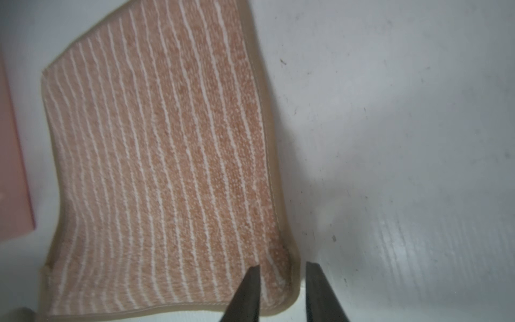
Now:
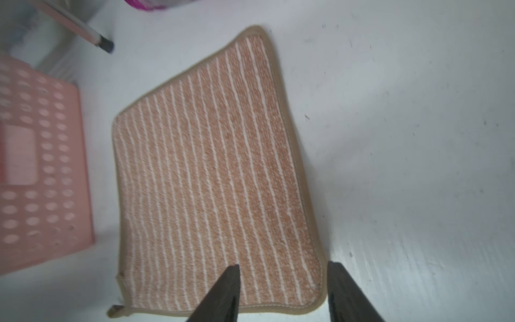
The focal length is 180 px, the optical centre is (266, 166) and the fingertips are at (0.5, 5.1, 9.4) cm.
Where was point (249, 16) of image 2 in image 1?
out of view
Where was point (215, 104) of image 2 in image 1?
[164, 47]
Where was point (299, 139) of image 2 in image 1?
[272, 92]
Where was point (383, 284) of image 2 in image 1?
[372, 274]
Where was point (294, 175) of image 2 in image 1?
[262, 137]
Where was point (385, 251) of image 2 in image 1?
[376, 234]
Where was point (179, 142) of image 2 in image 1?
[123, 101]
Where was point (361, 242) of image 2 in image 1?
[348, 224]
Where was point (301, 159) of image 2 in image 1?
[273, 117]
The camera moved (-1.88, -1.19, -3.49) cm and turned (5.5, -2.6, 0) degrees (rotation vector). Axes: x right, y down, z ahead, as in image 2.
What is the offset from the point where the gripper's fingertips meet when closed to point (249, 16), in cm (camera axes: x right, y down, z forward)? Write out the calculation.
Match in image 1: out of view, so can't triangulate
Depth by eye ≈ 17.4 cm
Right of the camera ≈ -1.7 cm
Down from the camera ≈ -13.5 cm
Offset = (right, down, depth) − fingertips = (-1.7, -13.5, 17.4) − (0.5, 5.1, 9.4) = (-2.2, -18.6, 8.0) cm
Between the fingers? no
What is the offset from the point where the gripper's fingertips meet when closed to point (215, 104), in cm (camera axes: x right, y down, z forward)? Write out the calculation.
Match in image 1: (164, 47)
Lens distortion: small
Without the rotation = (164, 47) rotated by (-5.5, 2.6, 0) degrees = (180, 73)
Parallax in x = 180 − 215 = -35 px
Pixels from centre = 180 − 266 = -86 px
Depth = (focal length × move right − pixels from centre × move ahead) ÷ parallax = (180 × (-1.88) − (-86) × (-3.49)) ÷ (-35) = (-338.4 − 300.14) ÷ (-35) = -638.54 ÷ (-35) = 18.2 cm
Right of the camera ≈ -5.2 cm
Down from the camera ≈ -5.8 cm
Offset = (right, down, depth) − fingertips = (-5.2, -5.8, 18.2) − (0.5, 5.1, 9.4) = (-5.7, -10.9, 8.8) cm
Between the fingers? no
